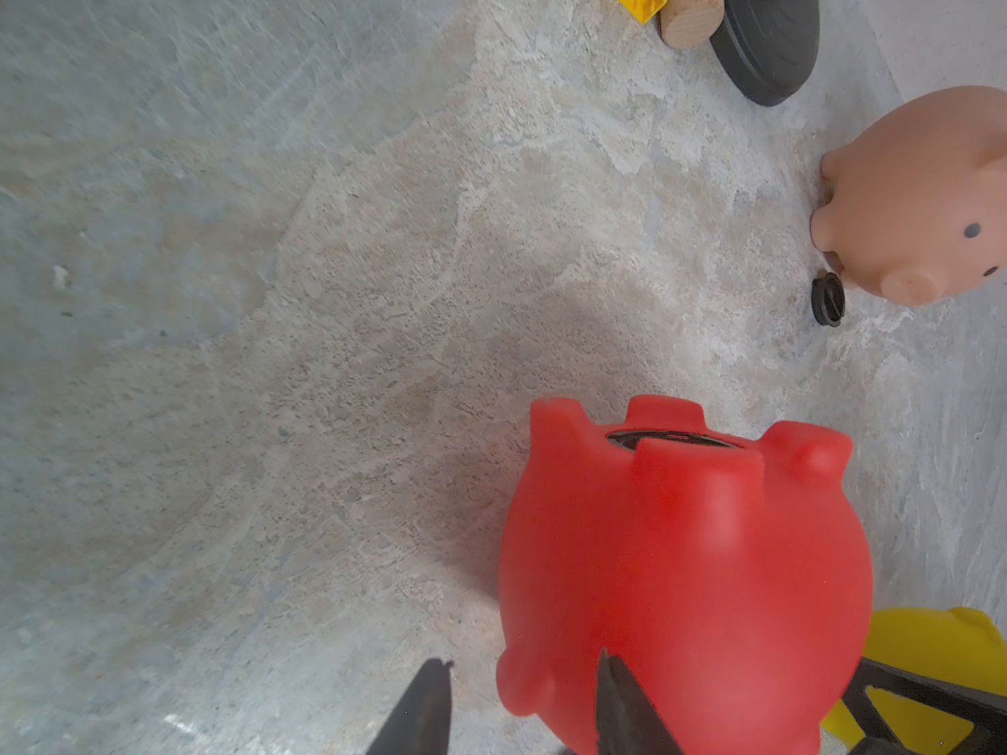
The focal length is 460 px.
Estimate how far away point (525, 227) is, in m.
0.18
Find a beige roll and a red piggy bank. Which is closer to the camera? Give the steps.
Beige roll: at (694, 7), depth ≈ 21.1 cm
Red piggy bank: at (686, 552), depth ≈ 10.0 cm
Compare the depths: 10.0 < 21.1
Answer: red piggy bank
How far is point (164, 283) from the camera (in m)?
0.12
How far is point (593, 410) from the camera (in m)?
0.20
